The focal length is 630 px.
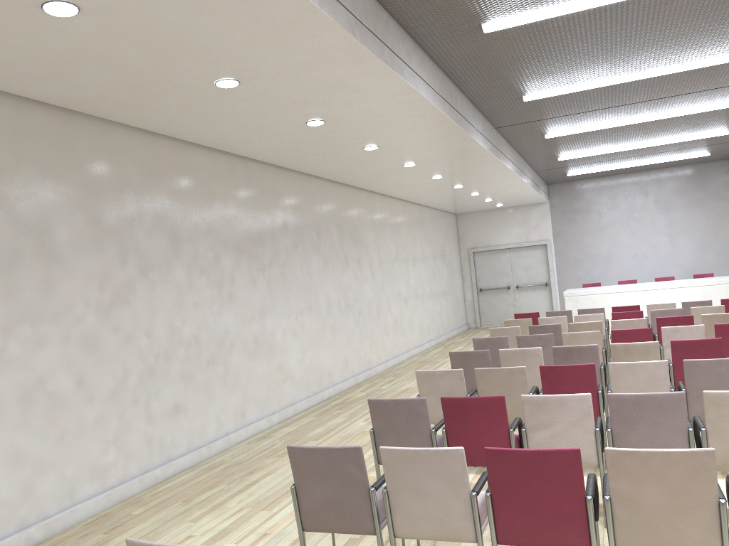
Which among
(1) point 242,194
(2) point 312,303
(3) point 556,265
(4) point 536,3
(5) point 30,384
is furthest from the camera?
(3) point 556,265

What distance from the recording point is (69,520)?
510cm

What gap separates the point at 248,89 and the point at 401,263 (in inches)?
345

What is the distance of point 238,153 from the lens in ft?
25.9

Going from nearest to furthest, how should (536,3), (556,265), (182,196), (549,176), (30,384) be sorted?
1. (30,384)
2. (536,3)
3. (182,196)
4. (549,176)
5. (556,265)

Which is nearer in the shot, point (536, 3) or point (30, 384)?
point (30, 384)

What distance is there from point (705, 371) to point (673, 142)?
9.50 m

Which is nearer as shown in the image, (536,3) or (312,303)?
(536,3)

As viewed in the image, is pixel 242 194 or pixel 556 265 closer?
pixel 242 194

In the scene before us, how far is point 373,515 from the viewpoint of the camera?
11.1ft

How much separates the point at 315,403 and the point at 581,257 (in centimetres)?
1130

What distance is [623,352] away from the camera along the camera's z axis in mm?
6242

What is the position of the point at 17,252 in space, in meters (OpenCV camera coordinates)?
(-2.73, -0.17, 4.96)

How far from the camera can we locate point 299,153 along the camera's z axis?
8.30 metres

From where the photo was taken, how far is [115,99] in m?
5.37

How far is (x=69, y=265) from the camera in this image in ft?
17.8

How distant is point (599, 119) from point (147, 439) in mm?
8344

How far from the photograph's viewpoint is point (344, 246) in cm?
1105

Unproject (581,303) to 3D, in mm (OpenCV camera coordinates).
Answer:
(4960, 695, 14445)

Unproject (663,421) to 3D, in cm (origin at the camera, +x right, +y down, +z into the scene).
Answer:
(185, 92, 390)

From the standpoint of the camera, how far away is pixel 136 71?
478 cm

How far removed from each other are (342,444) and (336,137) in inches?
141

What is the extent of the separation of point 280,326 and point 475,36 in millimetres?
4557
